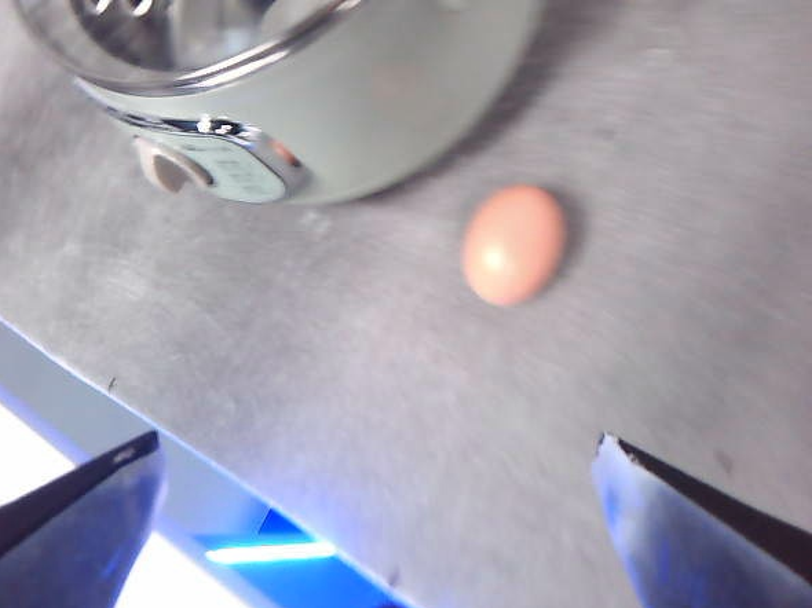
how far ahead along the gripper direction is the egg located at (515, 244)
Roughly 16.8 centimeters
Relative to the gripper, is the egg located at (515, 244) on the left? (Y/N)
N
